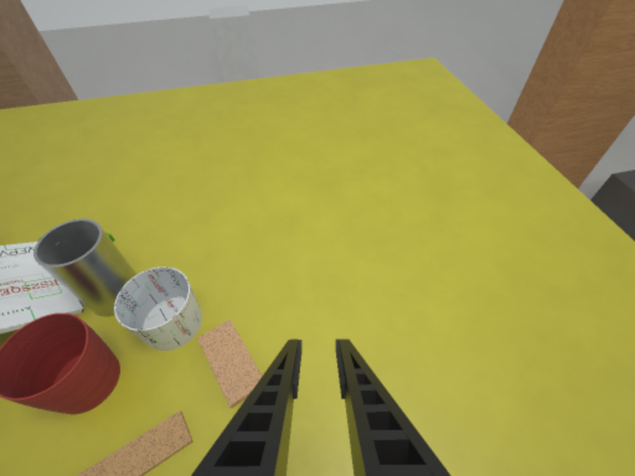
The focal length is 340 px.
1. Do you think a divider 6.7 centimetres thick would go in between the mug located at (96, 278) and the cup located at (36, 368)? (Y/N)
N
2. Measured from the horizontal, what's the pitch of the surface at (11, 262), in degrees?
around 30°
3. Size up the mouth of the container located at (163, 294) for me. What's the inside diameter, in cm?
around 7.4 centimetres
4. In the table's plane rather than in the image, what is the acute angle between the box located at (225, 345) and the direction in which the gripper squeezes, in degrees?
around 56°
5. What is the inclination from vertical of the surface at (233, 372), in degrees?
around 90°
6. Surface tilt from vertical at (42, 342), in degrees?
around 4°
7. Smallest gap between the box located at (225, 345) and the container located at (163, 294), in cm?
around 0.9 centimetres
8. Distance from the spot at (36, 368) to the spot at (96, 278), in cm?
around 10.3 centimetres
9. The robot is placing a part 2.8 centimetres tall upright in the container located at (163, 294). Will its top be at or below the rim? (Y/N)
Y
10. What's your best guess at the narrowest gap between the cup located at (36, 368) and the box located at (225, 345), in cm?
around 8.4 centimetres
